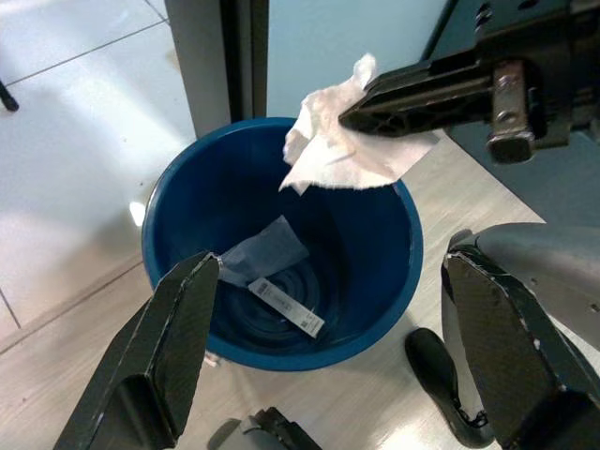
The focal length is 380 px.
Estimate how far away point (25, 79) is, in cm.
78.5
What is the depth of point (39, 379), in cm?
57.8
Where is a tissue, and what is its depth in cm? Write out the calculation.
Pixel: (334, 156)
Edge pixels: (306, 96), (376, 186)
Apparent size = √((376 − 306)² + (186 − 96)²) = 114 px
Actual size ≈ 6.0 cm
Depth = focal length × actual size / apparent size = 380 × 6.0 / 114 = 20.0 cm
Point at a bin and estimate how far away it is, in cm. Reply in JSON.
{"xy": [177, 219], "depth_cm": 43.5}
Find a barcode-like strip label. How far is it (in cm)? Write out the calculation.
Pixel: (286, 307)
Edge pixels: (253, 281), (319, 330)
Apparent size = √((319 − 253)² + (330 − 281)²) = 82 px
Actual size ≈ 12.9 cm
Depth = focal length × actual size / apparent size = 380 × 12.9 / 82 = 59.8 cm
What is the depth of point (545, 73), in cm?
13.7
